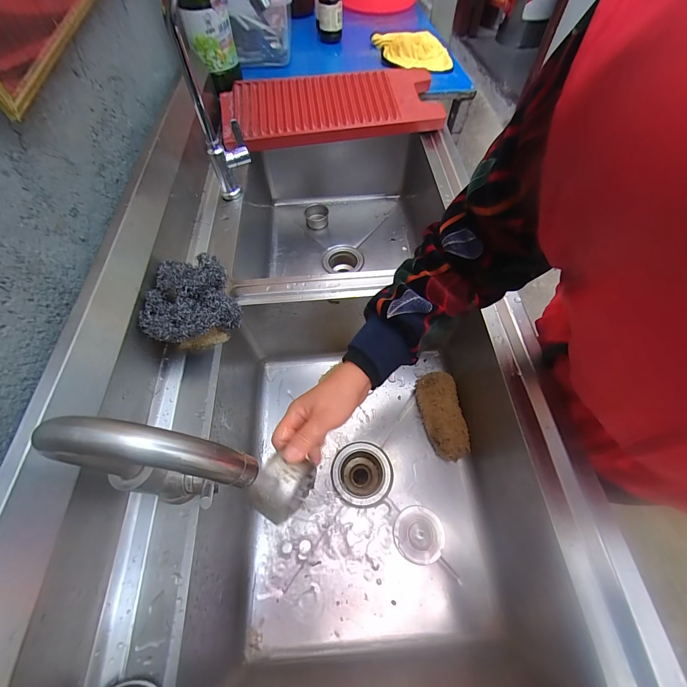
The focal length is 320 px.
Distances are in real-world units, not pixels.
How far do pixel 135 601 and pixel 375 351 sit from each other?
374mm

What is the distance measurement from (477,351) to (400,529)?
35.1cm

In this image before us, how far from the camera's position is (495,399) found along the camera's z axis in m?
0.610

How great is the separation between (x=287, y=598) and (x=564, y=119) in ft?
2.154

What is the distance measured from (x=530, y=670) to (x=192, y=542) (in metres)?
0.480

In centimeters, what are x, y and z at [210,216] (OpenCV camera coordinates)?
(-26.6, -25.4, 63.0)

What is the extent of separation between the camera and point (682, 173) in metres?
0.165

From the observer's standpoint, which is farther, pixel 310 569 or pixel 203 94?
pixel 203 94

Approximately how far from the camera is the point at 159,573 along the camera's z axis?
0.344 meters

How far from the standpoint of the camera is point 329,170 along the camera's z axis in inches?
35.10

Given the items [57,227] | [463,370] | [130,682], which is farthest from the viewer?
[463,370]

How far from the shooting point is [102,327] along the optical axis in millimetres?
359

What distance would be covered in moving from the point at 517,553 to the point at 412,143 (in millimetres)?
868

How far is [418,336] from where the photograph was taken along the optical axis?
35.6 centimetres

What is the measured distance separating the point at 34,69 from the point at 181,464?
464 mm

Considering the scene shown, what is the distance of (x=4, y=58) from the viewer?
31.0cm

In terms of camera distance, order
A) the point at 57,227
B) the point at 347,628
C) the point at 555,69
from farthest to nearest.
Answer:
the point at 347,628, the point at 57,227, the point at 555,69

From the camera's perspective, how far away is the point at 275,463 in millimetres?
304

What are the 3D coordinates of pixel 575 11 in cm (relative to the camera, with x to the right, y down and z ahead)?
(116.1, -165.9, 157.9)

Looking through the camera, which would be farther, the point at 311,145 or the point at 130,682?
the point at 311,145

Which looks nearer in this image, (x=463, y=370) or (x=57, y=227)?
(x=57, y=227)

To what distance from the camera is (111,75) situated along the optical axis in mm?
533

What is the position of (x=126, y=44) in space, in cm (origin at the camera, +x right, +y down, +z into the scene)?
(-39.9, -54.8, 58.0)
